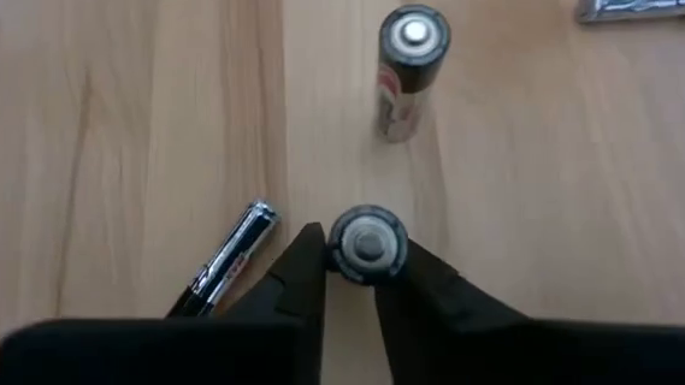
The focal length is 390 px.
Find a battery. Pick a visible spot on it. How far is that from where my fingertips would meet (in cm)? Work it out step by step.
Where the fingertips would meet: at (351, 238), depth ~ 10.9 cm
Battery: at (414, 34), depth ~ 7.1 cm
Ahead = object depth - fingertip depth = 7.1 - 10.9 = -3.8 cm
Right of the fingertips ~ 0.8 cm
Down from the fingertips ~ -4.4 cm
Distance = sqrt(ahead**2 + right**2 + down**2) = sqrt((-3.8)**2 + 0.8**2 + (-4.4)**2) = 5.9 cm
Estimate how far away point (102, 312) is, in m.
0.11
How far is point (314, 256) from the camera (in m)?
0.08
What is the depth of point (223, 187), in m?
0.12
